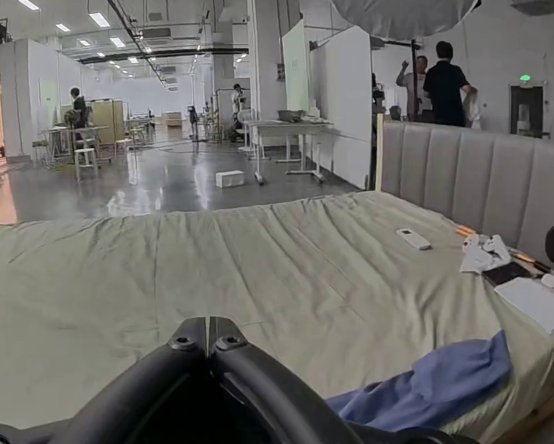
Q1. What distance separates the spot at pixel (369, 171) from the camera? Round it.
A1. 3.2 meters.

Q2. How far into the scene is the spot at pixel (202, 226), counting from the camera? Round it.
A2. 1.1 meters.

Q3. Please determine how far apart the spot at pixel (202, 226) and the spot at pixel (369, 171) are. Round it.
A3. 2.4 meters.

Q4. Check which of the spot at pixel (259, 194) and the spot at pixel (215, 276) is farther from the camera.
A4. The spot at pixel (259, 194).

Q5. Is the camera closer to the spot at pixel (202, 196) than to the spot at pixel (341, 294)? True or false?
A5. False.

